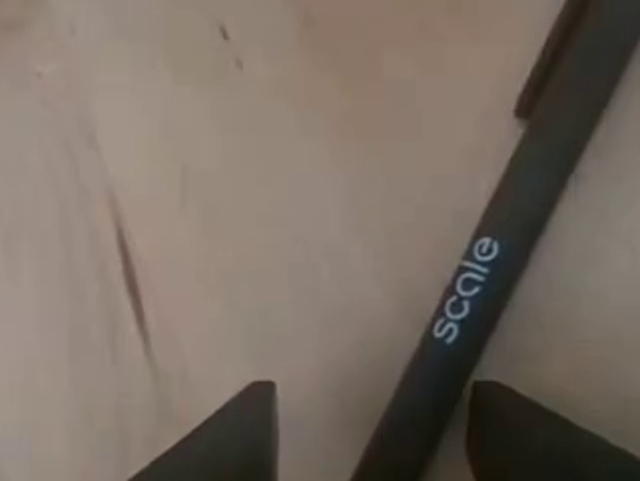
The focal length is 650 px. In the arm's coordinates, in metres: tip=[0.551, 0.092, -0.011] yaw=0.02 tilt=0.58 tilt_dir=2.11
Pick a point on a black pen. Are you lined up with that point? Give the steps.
Black pen: at (479, 280)
Where the gripper would land: (382, 416)
Gap right in the image ≈ 0.017 m
Gap up in the image ≈ 0.020 m
Image right, in the arm's axes = (cos(yaw), sin(yaw)) = (cos(0.02), sin(0.02)) = (1.000, 0.020)
Image up, in the arm's axes = (-sin(yaw), cos(yaw)) = (-0.020, 1.000)
Move = gap right · image right + gap up · image up = 0.017 · (1.000, 0.020) + 0.020 · (-0.020, 1.000) = (0.017, 0.020) m
Target = tip + move = (0.551, 0.092) + (0.017, 0.020) = (0.568, 0.112) m
Distance to move = √(0.017² + 0.020²) = 0.026 m
Lined up (within 0.02 m)? 0.026 ≥ 0.02, so no
